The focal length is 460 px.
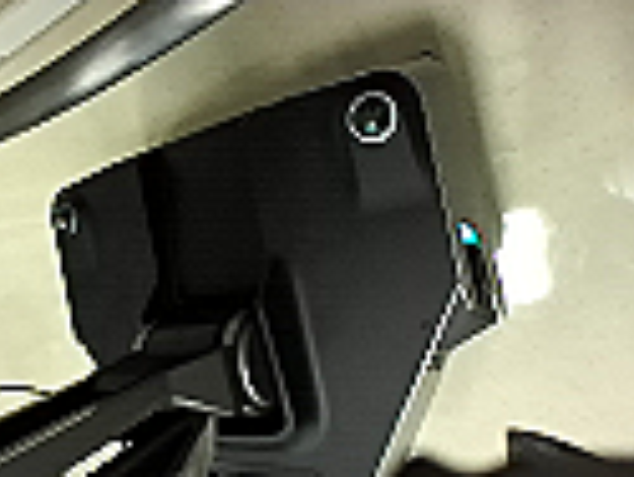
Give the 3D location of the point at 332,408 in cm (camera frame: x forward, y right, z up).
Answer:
(55.2, 1.8, -20.4)

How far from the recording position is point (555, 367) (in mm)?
748

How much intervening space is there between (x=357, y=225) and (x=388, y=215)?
37 mm

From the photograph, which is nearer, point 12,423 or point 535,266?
point 12,423

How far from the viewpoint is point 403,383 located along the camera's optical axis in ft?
1.71

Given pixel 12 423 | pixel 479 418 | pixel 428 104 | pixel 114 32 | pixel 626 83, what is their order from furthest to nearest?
pixel 479 418, pixel 626 83, pixel 428 104, pixel 12 423, pixel 114 32

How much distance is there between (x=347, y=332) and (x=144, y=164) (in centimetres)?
39.3

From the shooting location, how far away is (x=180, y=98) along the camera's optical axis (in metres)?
0.93

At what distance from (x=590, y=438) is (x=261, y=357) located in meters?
0.57

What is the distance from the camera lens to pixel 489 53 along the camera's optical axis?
689 millimetres

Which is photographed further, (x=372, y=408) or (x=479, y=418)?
(x=479, y=418)

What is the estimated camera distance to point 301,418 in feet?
1.82

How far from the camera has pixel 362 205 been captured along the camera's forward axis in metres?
0.52

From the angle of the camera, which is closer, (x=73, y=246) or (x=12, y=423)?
(x=12, y=423)

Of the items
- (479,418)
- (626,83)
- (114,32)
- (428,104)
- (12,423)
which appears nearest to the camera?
(114,32)

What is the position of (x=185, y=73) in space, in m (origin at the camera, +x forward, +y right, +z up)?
(0.914, -0.267, 0.335)

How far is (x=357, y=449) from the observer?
0.55 meters

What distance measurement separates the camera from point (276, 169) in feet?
1.84

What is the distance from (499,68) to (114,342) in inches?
28.60

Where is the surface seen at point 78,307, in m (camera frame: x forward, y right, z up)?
(0.760, -0.408, -0.118)

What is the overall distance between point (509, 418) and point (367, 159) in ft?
1.81

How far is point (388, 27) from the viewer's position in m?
0.74

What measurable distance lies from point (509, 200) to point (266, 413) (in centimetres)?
47.8
